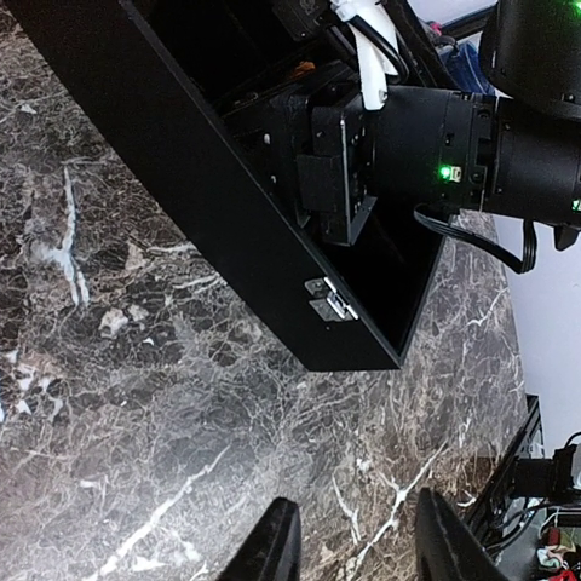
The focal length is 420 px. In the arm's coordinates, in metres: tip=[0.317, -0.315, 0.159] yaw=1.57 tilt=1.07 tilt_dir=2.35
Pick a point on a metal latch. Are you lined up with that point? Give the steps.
Metal latch: at (328, 303)
Where the gripper would land if it went straight down: (130, 446)
Offset right in the picture ≈ 0.069 m
Offset up in the picture ≈ 0.075 m
Picture right, in the arm's axes = (cos(yaw), sin(yaw)) = (cos(1.57), sin(1.57)) = (0.001, 1.000)
Picture up, in the arm's axes = (-sin(yaw), cos(yaw)) = (-1.000, 0.001)
Move = offset right * picture right + offset up * picture up = 0.069 * (0.001, 1.000) + 0.075 * (-1.000, 0.001) = (-0.075, 0.069) m
New position = tip + move = (0.317, -0.315) + (-0.075, 0.069) = (0.242, -0.246) m
Length of the move = sqrt((-0.075)^2 + 0.069^2) = 0.102 m
Lined up (within 0.02 m)? 0.102 >= 0.02, so no
